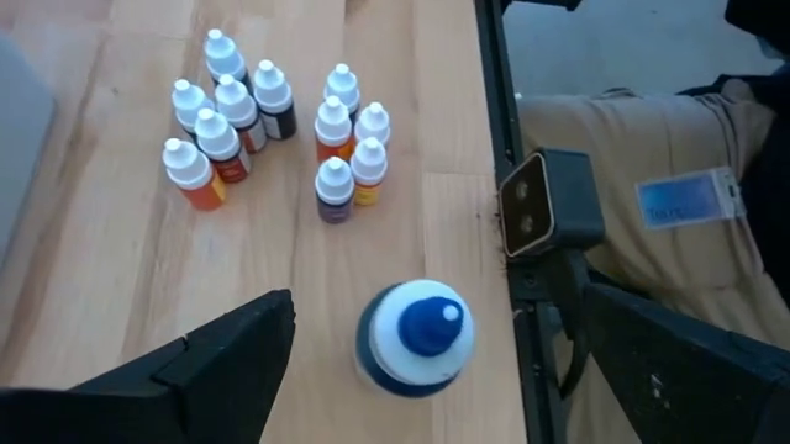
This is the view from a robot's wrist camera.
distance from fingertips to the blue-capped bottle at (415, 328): 0.7 inches
